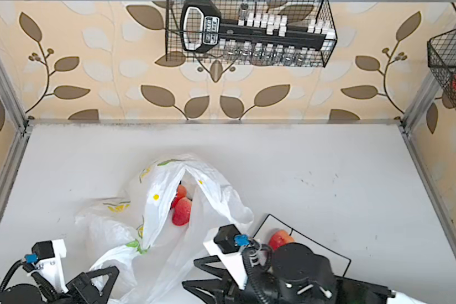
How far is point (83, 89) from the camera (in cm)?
117.8
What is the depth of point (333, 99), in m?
1.200
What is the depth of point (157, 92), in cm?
118.2
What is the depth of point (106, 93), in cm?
119.5
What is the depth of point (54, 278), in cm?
63.9
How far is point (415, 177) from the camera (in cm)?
111.2
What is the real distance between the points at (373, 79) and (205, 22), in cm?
56.6
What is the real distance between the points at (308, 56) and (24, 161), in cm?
80.8
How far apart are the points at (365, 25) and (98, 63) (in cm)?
69.8
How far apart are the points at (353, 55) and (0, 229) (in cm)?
102.0
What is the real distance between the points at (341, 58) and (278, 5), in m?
0.263
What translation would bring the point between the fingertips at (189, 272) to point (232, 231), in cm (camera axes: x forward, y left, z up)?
-9.6, -6.1, 8.3
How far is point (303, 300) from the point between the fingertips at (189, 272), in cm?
20.1
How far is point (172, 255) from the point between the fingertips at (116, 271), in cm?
21.9
